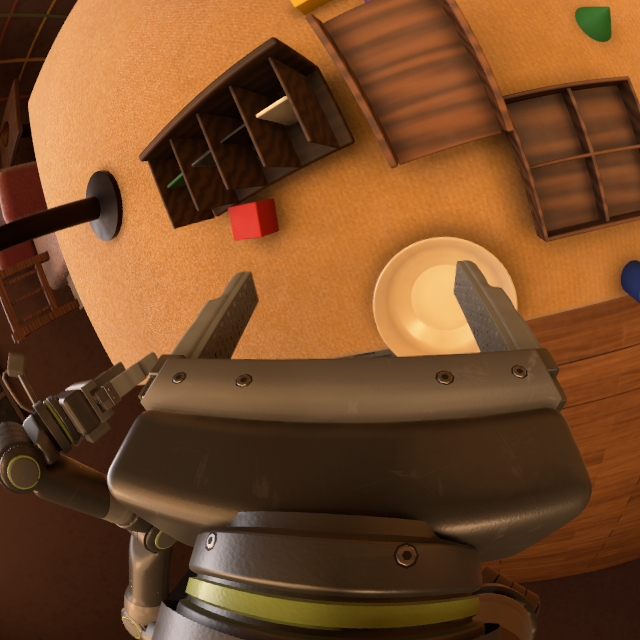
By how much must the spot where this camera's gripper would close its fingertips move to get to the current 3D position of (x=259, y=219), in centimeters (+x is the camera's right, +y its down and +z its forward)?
(-10.0, -11.4, 22.7)

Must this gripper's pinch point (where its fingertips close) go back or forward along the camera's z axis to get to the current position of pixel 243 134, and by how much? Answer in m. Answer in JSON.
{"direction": "forward", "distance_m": 0.134}

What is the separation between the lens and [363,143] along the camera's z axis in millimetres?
337

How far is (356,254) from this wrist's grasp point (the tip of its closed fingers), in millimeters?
258

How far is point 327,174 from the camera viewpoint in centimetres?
37.3

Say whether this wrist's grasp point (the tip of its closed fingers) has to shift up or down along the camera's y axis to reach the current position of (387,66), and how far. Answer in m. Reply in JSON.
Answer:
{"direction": "up", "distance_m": 0.228}

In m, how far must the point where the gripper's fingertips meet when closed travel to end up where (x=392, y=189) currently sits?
0.248

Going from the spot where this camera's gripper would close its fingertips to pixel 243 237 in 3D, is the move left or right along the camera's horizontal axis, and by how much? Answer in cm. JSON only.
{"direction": "left", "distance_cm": 12.6}

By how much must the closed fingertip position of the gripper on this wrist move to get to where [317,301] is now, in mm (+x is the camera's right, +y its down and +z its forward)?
(-22, -7, 304)

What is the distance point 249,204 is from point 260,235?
46 mm

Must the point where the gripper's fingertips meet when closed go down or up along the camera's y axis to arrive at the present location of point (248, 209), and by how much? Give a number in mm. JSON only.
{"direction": "up", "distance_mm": 128}

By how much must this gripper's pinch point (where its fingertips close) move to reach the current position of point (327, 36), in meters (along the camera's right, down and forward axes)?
(-0.011, -0.240, 0.032)

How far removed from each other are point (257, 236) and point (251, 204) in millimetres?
45

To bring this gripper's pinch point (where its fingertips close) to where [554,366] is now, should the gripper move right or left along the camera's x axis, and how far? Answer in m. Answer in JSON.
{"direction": "right", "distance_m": 0.057}

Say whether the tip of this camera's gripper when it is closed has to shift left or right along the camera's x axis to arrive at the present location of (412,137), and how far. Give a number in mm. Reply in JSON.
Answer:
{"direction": "right", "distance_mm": 77}

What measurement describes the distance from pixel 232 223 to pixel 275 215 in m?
0.064

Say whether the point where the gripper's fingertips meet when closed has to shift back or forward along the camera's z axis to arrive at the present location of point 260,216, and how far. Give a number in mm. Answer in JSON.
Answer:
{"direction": "forward", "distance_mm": 229}

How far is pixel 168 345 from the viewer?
27.07 inches

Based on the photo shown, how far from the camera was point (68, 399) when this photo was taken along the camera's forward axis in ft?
0.774

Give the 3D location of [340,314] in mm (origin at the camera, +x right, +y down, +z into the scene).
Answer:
(31, -8, 459)
